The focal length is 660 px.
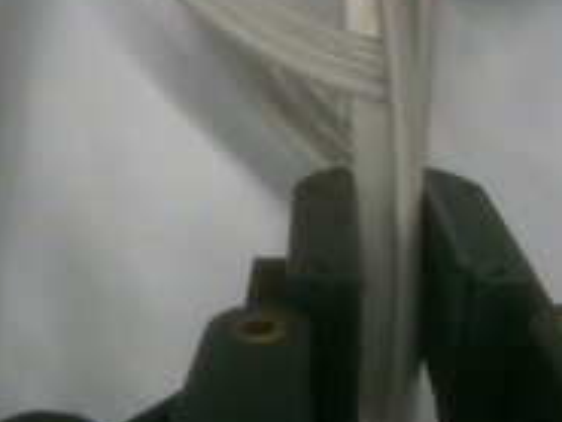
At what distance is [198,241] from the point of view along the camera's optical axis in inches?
5.43

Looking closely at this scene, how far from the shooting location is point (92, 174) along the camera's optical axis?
14.5cm

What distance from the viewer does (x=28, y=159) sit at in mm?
148

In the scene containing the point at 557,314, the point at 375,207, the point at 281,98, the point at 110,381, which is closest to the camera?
the point at 557,314

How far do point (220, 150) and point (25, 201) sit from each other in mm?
44

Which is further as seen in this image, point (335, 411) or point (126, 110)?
point (126, 110)

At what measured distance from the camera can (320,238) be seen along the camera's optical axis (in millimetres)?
81

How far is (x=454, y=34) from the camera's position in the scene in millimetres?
138

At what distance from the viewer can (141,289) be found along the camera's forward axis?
138mm

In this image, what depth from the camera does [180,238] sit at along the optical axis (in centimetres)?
13.9

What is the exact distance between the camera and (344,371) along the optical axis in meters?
0.07

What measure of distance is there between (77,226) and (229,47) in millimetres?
52

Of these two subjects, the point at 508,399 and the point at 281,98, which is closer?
the point at 508,399

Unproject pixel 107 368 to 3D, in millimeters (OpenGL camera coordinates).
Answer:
(-34, -31, -136)

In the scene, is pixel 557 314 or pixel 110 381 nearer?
pixel 557 314

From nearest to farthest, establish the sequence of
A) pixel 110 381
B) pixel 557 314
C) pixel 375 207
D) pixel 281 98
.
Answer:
pixel 557 314
pixel 375 207
pixel 281 98
pixel 110 381

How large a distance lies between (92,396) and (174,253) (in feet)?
0.10

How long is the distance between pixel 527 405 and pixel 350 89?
45 mm

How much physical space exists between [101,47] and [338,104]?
2.55 inches

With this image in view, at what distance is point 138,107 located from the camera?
5.75 inches

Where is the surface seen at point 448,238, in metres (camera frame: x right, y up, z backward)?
(0.021, -0.003, -0.081)

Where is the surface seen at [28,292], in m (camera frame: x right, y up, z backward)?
(-0.052, -0.017, -0.142)
